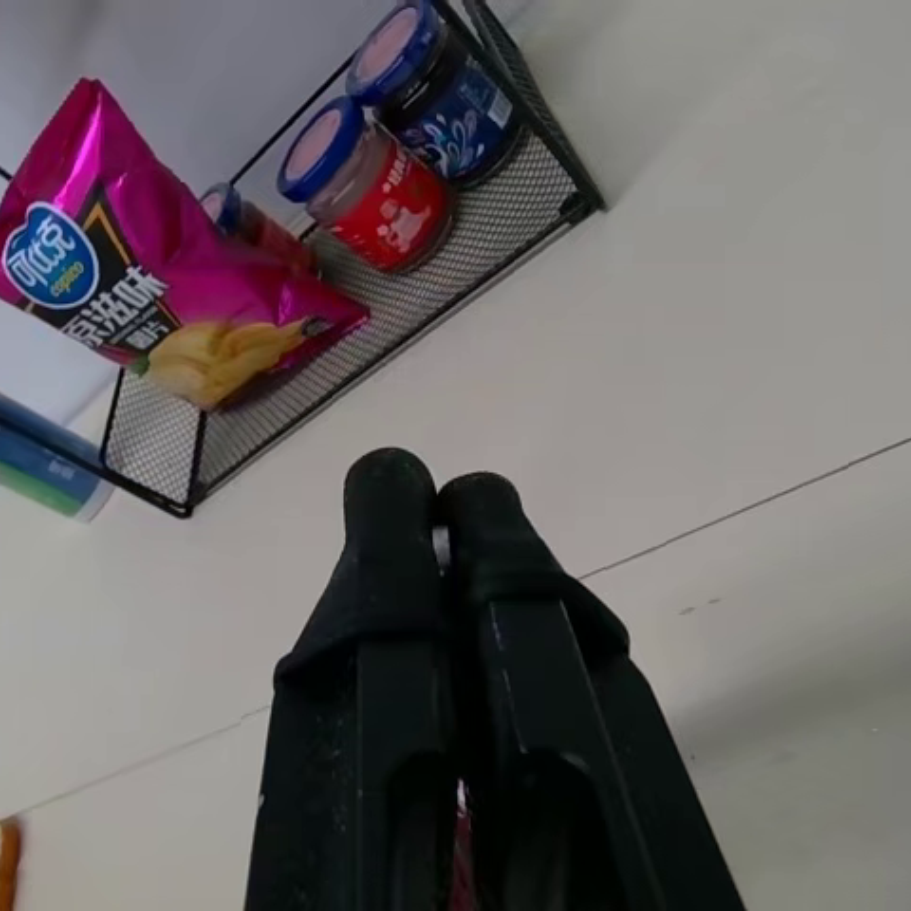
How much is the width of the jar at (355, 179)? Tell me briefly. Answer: About 5.7 centimetres, judging by the image.
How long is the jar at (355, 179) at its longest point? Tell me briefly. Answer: 9.5 centimetres end to end.
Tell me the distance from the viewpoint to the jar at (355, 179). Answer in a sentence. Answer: That's 37.1 centimetres.
